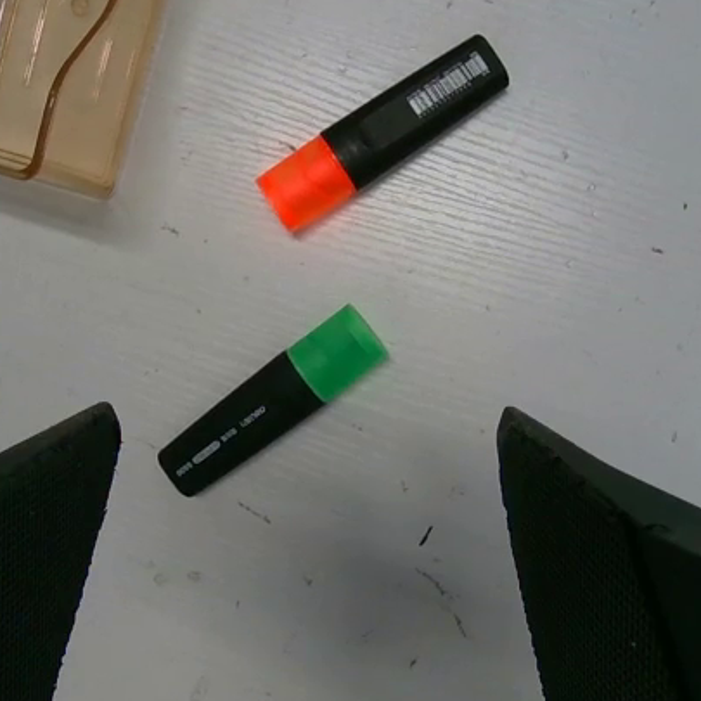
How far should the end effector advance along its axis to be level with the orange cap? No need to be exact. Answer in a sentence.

The forward distance from the fingertips along the gripper's axis to the orange cap is 13 cm.

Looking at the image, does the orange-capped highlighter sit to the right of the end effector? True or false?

true

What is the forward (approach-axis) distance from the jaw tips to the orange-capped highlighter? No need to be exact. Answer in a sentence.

The remaining forward travel before the fingers are even with the orange-capped highlighter is 14 cm.

